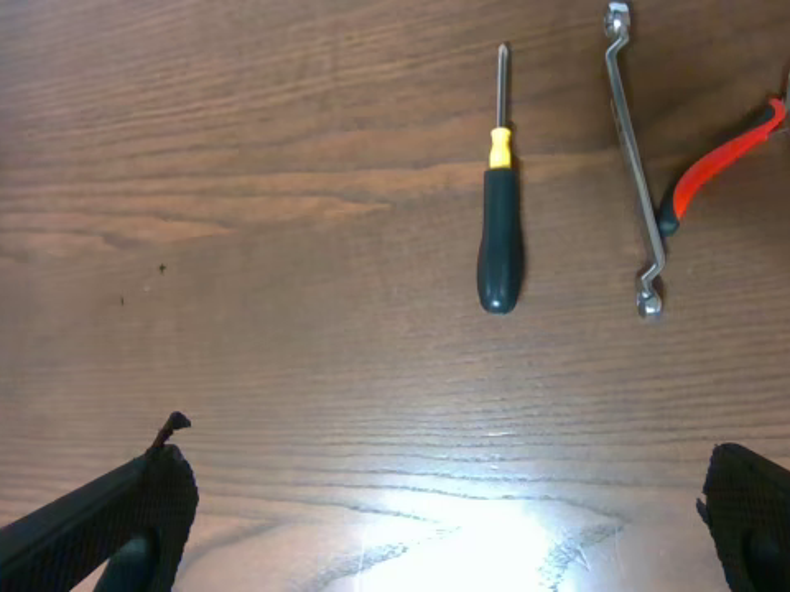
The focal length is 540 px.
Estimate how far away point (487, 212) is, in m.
0.28
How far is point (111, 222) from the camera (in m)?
0.36
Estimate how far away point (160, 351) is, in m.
0.34
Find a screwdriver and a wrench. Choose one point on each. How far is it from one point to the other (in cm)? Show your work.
Screwdriver: pixel (502, 221), depth ~ 27.9 cm
Wrench: pixel (652, 311), depth ~ 26.3 cm
Gap across the image ~ 8.6 cm
Depth gap = 27.9 - 26.3 = 1.6 cm
Distance = sqrt(gap across the image**2 + depth gap**2) = sqrt(8.6**2 + 1.6**2) = 8.7 cm
